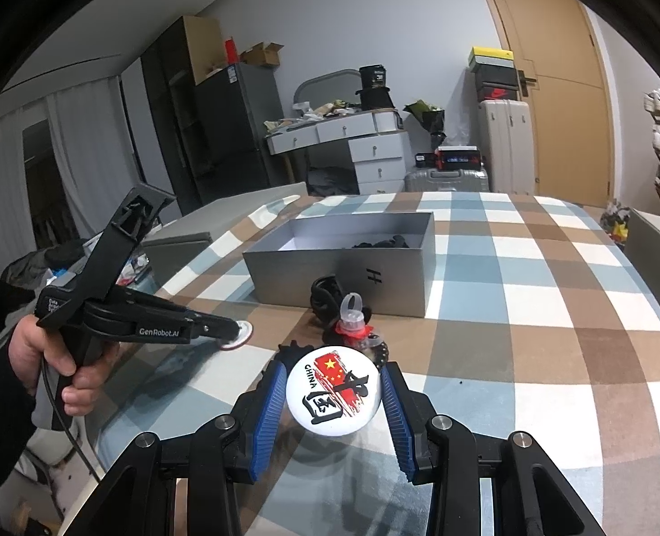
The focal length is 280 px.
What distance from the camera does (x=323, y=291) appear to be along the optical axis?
0.213 metres

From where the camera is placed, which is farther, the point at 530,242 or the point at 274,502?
the point at 530,242

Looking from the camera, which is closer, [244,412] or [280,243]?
[244,412]

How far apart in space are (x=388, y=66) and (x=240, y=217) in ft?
6.266

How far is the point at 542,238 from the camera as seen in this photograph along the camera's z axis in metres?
0.306

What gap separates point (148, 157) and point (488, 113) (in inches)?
124.53

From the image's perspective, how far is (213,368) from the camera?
0.738ft

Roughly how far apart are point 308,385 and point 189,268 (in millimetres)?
417

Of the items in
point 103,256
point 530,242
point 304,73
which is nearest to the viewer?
point 103,256

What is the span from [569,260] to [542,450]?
0.309m

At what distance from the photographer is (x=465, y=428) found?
6.6 cm

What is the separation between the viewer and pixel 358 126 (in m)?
1.597

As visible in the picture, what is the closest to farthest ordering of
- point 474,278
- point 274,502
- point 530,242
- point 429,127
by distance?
1. point 274,502
2. point 474,278
3. point 530,242
4. point 429,127

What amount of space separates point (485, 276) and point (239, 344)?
0.258 metres

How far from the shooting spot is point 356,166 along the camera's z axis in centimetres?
175.6

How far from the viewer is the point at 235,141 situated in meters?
1.964

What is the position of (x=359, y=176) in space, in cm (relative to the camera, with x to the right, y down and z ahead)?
(19.1, -62.0, 179.2)

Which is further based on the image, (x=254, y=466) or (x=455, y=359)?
(x=455, y=359)

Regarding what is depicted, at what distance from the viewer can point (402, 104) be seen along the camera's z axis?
1.798 meters

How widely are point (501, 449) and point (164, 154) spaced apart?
126.40 inches

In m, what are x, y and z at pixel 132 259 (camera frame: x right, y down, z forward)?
(-0.851, -0.061, 0.981)

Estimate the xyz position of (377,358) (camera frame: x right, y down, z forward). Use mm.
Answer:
(34, 64, 189)

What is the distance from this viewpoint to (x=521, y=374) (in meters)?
0.147
